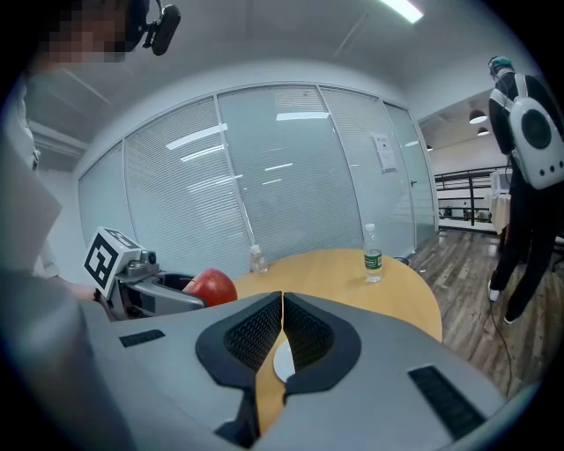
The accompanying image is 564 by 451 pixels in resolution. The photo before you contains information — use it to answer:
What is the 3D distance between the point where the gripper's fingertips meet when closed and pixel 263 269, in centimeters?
77.1

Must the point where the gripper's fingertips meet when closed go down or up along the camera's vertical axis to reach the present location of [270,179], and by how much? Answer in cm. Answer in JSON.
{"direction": "up", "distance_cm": 42.7}

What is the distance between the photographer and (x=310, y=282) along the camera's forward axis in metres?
0.586

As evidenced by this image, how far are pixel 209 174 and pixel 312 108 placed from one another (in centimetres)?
117.4

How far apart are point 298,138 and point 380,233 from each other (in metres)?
1.331

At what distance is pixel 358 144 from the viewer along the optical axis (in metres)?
1.194

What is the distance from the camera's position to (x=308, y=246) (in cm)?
115.0

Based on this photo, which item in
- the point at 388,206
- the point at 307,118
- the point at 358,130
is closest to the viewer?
the point at 307,118

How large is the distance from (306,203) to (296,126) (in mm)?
729

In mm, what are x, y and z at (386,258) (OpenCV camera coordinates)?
(501, 162, 544)

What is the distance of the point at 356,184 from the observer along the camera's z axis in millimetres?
1210

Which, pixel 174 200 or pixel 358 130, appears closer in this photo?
pixel 174 200

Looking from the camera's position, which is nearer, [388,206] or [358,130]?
[358,130]

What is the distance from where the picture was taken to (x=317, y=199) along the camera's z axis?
1136mm

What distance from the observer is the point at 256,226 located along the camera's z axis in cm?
104.8

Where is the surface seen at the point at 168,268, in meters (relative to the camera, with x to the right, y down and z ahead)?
(-0.995, 0.373, 0.916)

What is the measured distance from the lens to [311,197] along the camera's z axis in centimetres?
112.3

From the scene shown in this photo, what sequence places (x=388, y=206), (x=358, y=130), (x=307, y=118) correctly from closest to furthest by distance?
(x=307, y=118)
(x=358, y=130)
(x=388, y=206)

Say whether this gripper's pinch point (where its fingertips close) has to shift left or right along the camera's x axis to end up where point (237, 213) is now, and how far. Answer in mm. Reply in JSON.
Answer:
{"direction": "left", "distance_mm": 353}

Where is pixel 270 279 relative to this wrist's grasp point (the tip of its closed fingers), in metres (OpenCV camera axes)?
(-0.068, 0.255, 0.614)

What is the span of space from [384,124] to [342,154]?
103.1 cm

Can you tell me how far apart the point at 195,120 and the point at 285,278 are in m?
1.470

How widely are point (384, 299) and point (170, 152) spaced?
164.0cm

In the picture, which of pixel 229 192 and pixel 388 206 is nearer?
pixel 229 192

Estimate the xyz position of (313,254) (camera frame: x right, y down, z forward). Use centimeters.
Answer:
(20.7, 20.0, 90.0)

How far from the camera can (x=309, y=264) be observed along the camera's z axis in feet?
2.514

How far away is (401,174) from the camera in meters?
1.364
